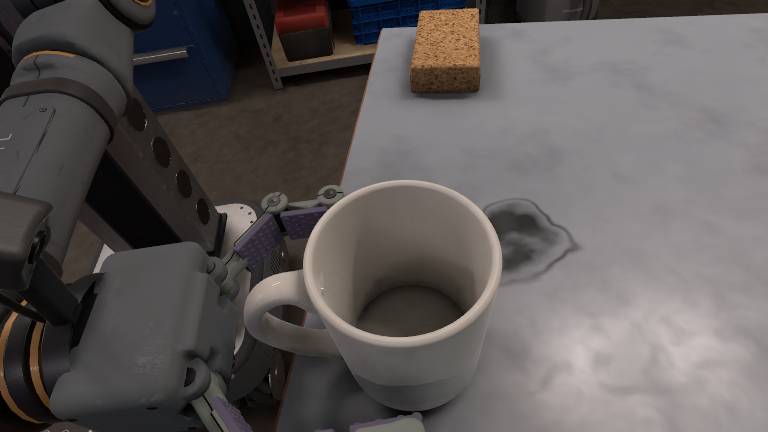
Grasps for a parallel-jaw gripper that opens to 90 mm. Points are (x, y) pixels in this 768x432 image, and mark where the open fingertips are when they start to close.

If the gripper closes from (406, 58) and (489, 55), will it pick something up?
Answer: Yes

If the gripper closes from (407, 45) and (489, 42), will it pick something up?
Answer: Yes

